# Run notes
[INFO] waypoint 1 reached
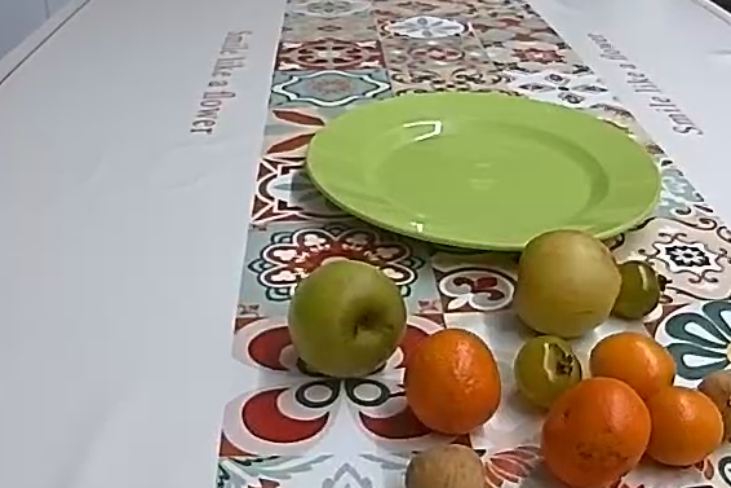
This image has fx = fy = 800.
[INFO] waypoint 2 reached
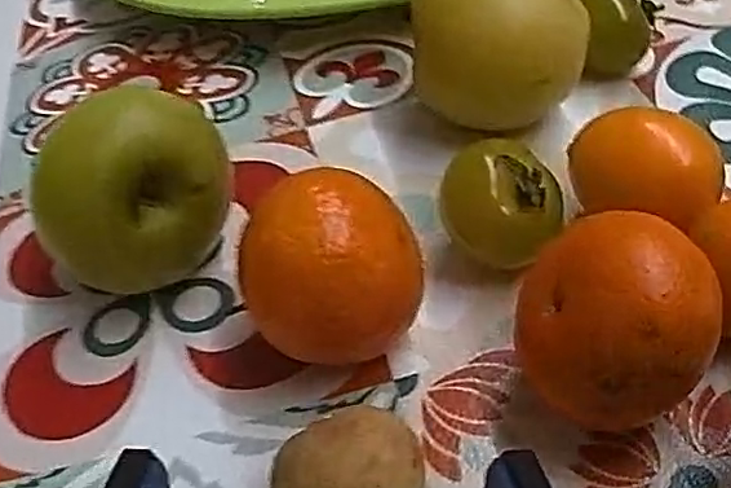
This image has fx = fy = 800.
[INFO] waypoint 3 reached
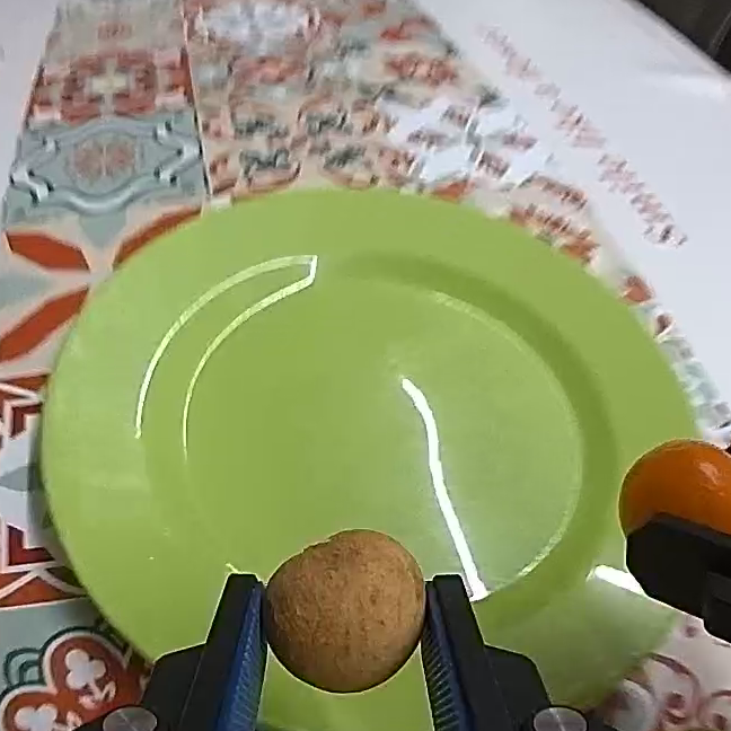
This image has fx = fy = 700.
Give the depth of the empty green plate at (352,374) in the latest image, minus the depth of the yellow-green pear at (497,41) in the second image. 5.5 cm
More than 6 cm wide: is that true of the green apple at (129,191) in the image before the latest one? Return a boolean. False
